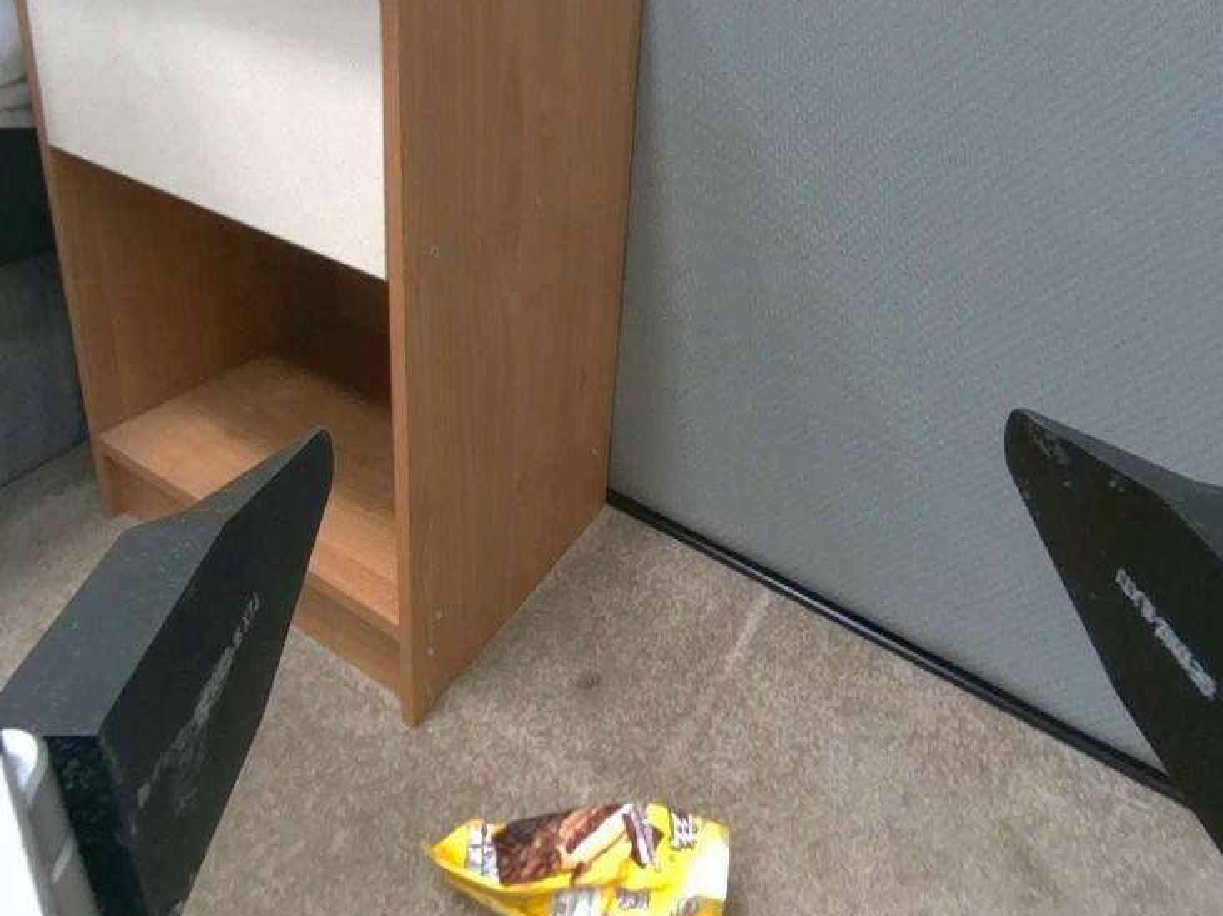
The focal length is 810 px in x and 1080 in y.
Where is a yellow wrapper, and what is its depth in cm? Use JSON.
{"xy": [588, 871], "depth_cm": 50.7}
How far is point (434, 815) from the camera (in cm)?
56.4
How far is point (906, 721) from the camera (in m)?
0.669
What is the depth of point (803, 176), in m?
0.659
